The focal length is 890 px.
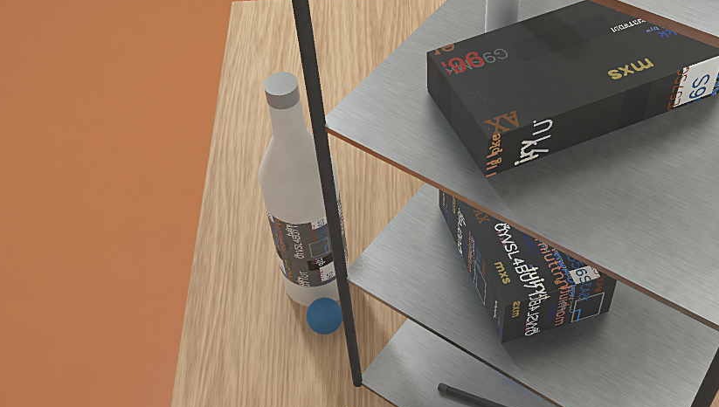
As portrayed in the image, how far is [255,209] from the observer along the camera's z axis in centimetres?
108.2

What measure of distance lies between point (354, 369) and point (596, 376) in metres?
0.275

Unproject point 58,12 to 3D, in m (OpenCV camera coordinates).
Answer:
(-0.917, -0.583, 2.718)

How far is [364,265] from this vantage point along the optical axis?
77.9 centimetres

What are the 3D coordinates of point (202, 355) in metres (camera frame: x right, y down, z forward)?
(-0.169, 0.164, 0.957)

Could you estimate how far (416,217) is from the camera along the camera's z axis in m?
0.808

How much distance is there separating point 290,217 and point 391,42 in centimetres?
47.6

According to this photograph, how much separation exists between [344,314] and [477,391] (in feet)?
0.599

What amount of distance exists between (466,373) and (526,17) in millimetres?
393

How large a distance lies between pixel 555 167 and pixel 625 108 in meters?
0.061

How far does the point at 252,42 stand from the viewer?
128.0 centimetres

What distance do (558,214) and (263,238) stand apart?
54.7cm

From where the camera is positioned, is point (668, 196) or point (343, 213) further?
point (343, 213)

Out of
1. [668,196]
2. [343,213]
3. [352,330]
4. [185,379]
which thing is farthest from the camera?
[343,213]

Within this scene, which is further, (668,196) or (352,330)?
(352,330)

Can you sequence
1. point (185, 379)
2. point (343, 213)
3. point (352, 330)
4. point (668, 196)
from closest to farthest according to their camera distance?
point (668, 196) < point (352, 330) < point (185, 379) < point (343, 213)

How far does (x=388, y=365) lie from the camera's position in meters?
0.927

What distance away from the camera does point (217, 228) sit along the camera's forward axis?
1.067 metres

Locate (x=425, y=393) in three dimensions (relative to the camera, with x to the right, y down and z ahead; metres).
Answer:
(0.067, 0.193, 0.904)

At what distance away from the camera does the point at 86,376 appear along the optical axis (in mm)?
1905

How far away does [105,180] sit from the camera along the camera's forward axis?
89.10 inches

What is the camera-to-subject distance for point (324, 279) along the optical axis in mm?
948
